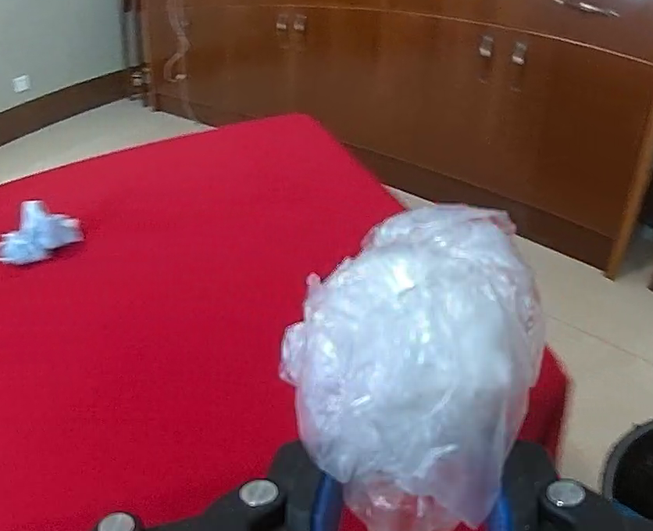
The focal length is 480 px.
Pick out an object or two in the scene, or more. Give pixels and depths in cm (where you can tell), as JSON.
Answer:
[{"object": "red-clothed counter", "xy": [112, 375], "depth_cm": 26.6}, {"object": "wooden sideboard", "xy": [424, 78], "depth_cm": 122.0}, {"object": "crumpled clear plastic bag", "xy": [420, 367]}]

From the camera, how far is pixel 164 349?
0.284 meters

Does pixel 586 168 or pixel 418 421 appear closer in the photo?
pixel 418 421

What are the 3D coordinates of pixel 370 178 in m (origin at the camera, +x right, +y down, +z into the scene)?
(0.043, -0.086, 0.470)

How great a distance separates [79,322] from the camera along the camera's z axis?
309mm

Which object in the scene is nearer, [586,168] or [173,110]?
[586,168]

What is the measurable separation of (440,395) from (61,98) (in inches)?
117.46

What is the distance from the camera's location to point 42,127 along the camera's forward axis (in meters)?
2.378

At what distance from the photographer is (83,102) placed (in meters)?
2.497

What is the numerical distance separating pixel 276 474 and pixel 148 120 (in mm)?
2471

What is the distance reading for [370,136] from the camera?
1.447 metres

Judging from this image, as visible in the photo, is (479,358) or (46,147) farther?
(46,147)

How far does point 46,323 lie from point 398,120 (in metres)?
1.204

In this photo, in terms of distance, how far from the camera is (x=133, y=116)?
92.02 inches

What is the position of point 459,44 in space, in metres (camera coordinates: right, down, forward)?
(0.321, -0.573, 1.099)

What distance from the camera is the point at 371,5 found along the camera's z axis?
1.225m

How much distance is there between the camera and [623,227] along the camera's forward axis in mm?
985

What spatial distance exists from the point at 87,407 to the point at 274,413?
114 mm
